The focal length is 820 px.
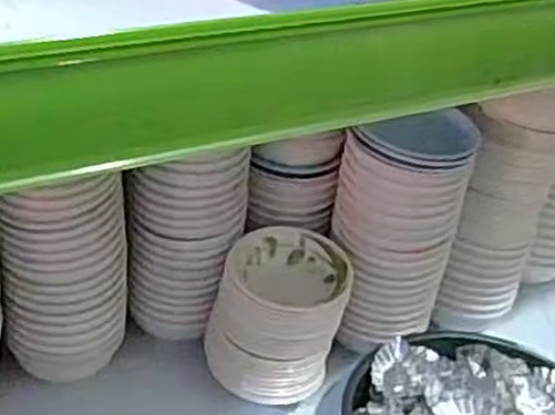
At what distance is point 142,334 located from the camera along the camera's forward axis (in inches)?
24.37

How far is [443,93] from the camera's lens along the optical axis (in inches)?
13.13

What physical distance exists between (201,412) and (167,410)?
0.025 meters

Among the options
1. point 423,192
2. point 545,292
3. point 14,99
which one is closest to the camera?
point 14,99

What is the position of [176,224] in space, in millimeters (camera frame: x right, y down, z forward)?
(-72, 12, 579)

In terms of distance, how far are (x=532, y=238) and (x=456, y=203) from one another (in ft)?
0.379

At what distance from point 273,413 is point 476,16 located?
0.380 meters

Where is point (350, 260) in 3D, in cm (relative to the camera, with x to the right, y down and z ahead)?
(5.3, 3.9, 61.7)

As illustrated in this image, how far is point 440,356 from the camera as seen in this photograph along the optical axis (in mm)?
643

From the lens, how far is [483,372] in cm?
63.7

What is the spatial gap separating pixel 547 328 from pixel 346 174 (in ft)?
0.975

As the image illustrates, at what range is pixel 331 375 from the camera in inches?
24.81

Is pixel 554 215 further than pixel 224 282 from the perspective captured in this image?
Yes

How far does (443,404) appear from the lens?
0.602 metres

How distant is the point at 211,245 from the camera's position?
59.0 centimetres

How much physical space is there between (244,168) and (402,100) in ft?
0.902

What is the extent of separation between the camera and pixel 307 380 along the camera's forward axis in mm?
607

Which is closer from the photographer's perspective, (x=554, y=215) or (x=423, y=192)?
(x=423, y=192)

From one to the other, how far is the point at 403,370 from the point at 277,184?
0.166 metres

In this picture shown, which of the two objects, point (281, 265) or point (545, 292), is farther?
point (545, 292)

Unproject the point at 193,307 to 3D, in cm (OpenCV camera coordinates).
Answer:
(-6.3, 7.4, 60.8)

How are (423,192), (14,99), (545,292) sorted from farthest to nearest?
(545,292), (423,192), (14,99)

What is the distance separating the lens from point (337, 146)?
0.603 meters
